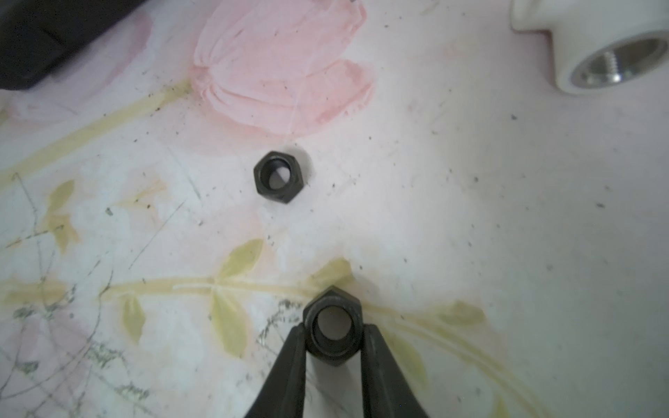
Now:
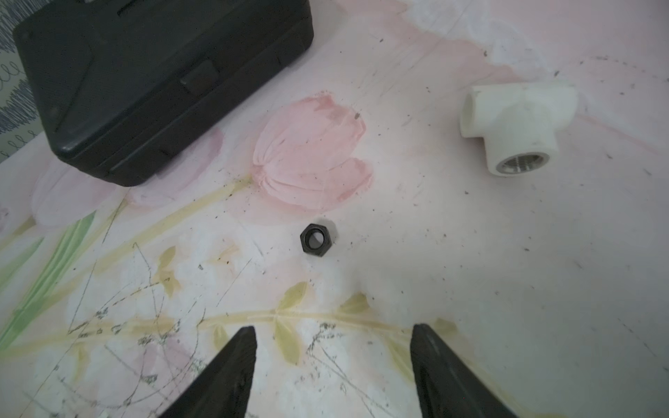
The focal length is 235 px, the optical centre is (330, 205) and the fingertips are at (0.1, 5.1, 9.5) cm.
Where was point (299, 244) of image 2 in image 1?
[253, 182]
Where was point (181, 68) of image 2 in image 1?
out of view
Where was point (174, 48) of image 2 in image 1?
out of view
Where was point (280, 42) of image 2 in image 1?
out of view
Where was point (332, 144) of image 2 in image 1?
[314, 38]
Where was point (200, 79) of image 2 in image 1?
out of view
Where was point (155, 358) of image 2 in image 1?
[37, 338]
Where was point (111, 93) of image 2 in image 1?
out of view
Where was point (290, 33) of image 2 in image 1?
out of view
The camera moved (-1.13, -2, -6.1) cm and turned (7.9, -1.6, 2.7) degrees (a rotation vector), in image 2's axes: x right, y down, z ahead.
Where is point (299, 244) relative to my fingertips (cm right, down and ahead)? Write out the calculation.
Match in image 1: (253, 182)
Lens distortion: small
With the camera's turn undone = (253, 182) rotated by (-7.9, 1.6, -2.7) degrees = (260, 218)
Parallax in x = 260 - 299 = -39 px
Pixels from centre = 260 - 330 = -70 px
Depth = (focal length * move right - pixels from centre * move ahead) / parallax = (235 * (-1.13) - (-70) * (-6.1)) / (-39) = (-265.55 - 427) / (-39) = -692.55 / (-39) = 17.8 cm
Right of the camera: about -2.4 cm
Down from the camera: about 2.7 cm
Offset = (right, down, depth) - fingertips = (-2.4, 2.7, 17.8) - (0.1, 5.1, 9.5) = (-2.5, -2.4, 8.3) cm
Is that point where the fingertips would close? no
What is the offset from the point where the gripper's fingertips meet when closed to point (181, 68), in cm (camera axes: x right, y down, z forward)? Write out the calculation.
Match in image 1: out of view, so can't triangulate
Estimated depth: about 18.5 cm
Right of the camera: about -11.8 cm
Down from the camera: about -10.1 cm
Offset = (right, down, depth) - fingertips = (-11.8, -10.1, 18.5) - (0.1, 5.1, 9.5) = (-11.9, -15.2, 9.0) cm
Is that point where the fingertips would close? no
